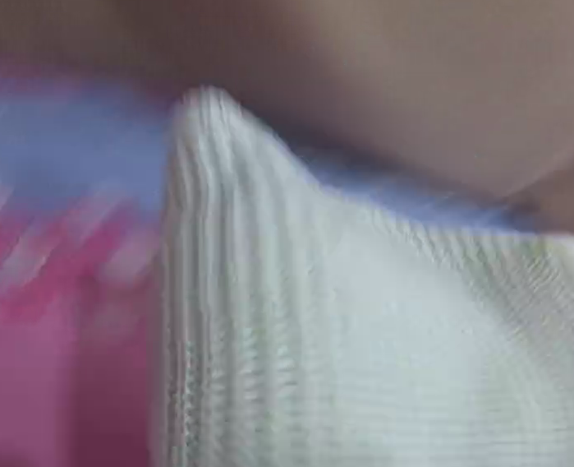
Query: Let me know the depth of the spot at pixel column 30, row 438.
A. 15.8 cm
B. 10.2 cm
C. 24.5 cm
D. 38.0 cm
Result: C. 24.5 cm
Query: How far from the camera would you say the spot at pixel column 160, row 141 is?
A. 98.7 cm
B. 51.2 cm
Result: B. 51.2 cm
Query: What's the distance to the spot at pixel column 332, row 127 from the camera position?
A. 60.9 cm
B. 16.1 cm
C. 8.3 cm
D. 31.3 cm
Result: A. 60.9 cm
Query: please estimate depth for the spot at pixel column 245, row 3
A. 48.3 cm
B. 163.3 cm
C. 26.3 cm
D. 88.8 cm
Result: A. 48.3 cm
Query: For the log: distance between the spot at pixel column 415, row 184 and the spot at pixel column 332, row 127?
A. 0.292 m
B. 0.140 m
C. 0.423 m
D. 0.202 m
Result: B. 0.140 m
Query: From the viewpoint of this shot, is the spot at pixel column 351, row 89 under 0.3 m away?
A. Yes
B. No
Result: B. No
